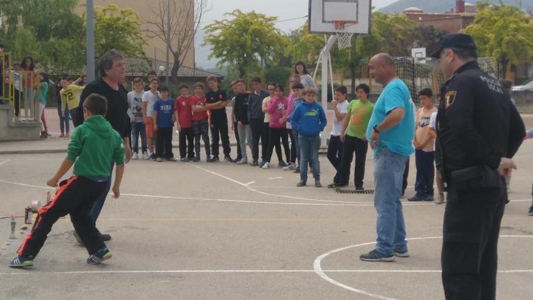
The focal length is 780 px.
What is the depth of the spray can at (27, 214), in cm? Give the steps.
Endpoints: (28, 206), (27, 224)
Real size ≈ 22.4 cm
Size in pixels = √((28 - 27)² + (224 - 206)²) = 18 px
Distance from the camera = focal length × real size / size in pixels = 780 × 22.4 / 18 = 970.7 cm
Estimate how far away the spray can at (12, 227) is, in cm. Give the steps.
Endpoints: (13, 216), (12, 239)
Real size ≈ 25.7 cm
Size in pixels = √((13 - 12)² + (239 - 216)²) = 23 px
Distance from the camera = focal length × real size / size in pixels = 780 × 25.7 / 23 = 871.6 cm
